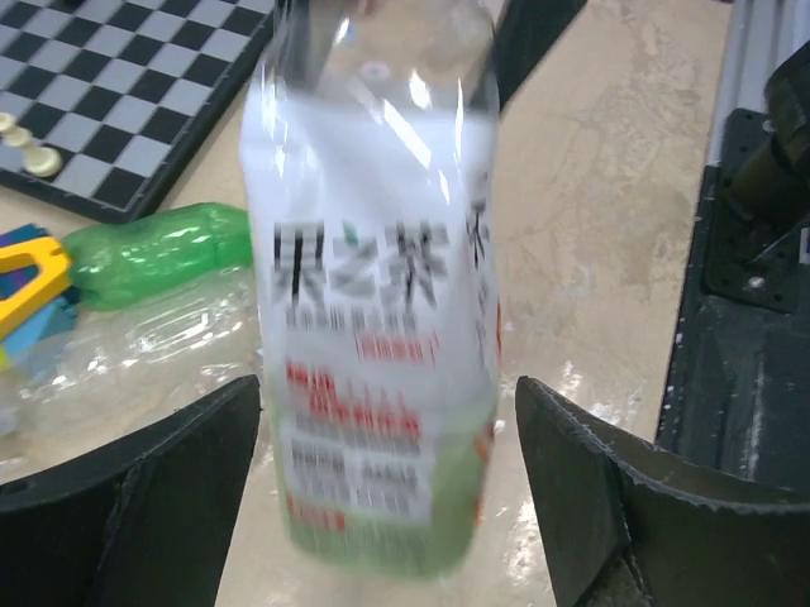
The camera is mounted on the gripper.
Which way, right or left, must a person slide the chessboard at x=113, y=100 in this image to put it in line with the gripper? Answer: right
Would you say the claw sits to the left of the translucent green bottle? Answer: no
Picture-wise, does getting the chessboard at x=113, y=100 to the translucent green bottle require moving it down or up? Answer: down
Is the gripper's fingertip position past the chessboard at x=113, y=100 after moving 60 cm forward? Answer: yes
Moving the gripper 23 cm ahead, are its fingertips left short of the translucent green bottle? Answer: no
